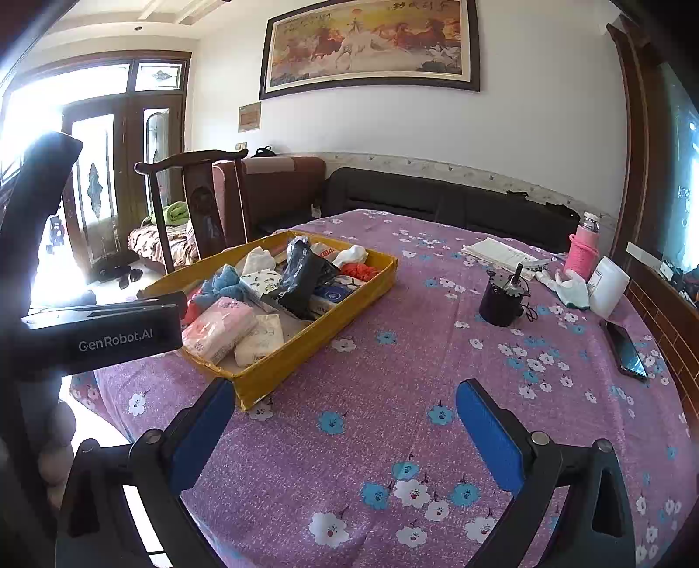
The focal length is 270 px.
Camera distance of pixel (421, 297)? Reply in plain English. Looks like 386 mm.
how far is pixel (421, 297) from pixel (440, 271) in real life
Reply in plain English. The distance is about 113 mm.
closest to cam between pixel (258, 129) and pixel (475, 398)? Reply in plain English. Pixel (475, 398) sits closer.
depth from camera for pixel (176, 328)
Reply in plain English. Depth: 99 mm.
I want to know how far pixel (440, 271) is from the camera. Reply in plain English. 468 mm or so.
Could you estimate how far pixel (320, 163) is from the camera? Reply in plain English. Maybe 1918 mm.
